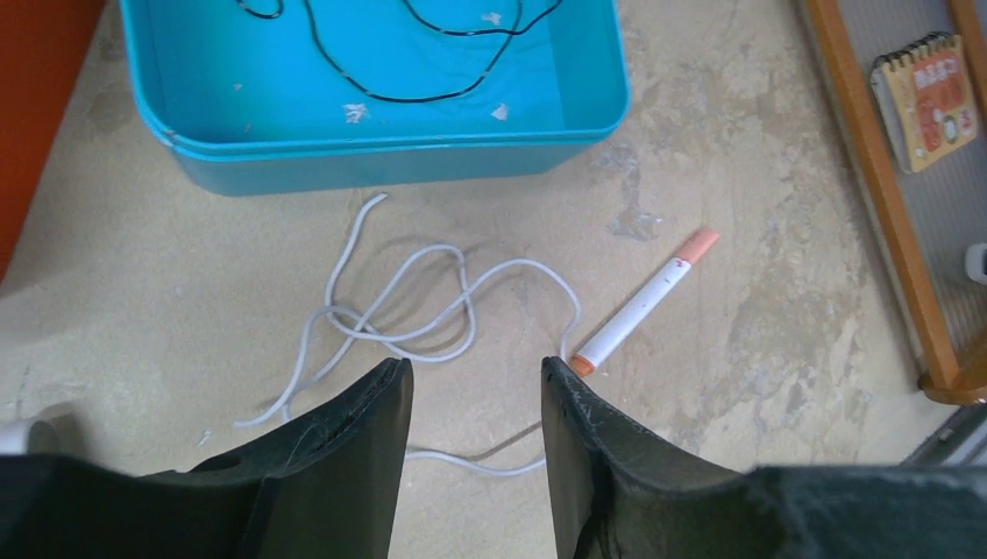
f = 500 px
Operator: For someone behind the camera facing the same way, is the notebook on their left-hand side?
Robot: no
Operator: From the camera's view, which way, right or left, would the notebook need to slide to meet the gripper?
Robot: left
